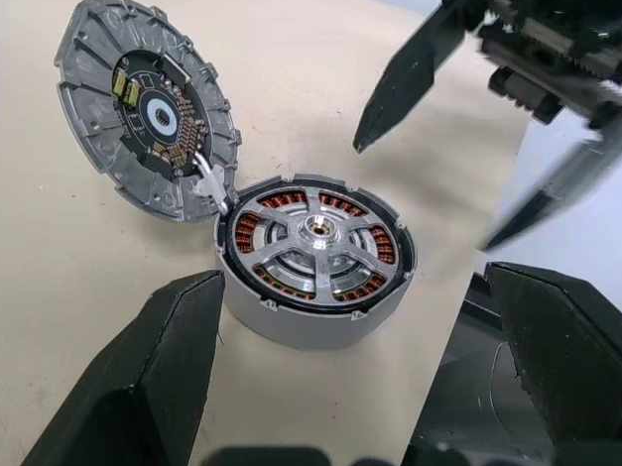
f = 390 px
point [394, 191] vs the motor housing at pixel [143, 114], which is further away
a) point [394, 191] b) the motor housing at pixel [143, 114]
a

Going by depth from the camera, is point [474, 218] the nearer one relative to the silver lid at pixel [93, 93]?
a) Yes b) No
b

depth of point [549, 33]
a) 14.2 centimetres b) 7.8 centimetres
a

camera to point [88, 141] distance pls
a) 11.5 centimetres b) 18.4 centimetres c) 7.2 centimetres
a

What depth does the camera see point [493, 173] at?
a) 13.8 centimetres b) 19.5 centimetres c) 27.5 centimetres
c

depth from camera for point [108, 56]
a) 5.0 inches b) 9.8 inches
a

